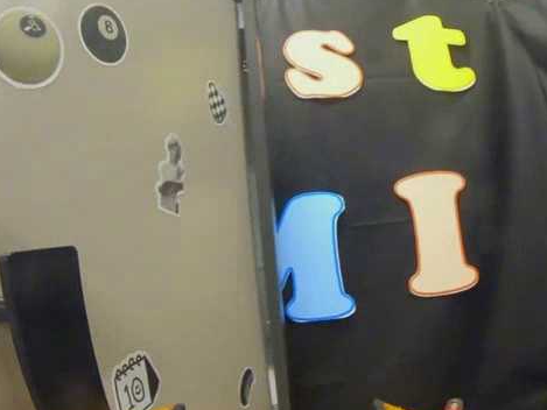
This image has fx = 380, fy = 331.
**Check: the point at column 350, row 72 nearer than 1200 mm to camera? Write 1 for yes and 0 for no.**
1

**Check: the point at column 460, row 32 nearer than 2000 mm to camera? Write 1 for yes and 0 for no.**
1

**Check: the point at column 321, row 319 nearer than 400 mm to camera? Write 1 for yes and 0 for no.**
0

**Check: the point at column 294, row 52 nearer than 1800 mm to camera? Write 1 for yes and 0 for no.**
1

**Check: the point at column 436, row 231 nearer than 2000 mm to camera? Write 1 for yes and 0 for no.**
1

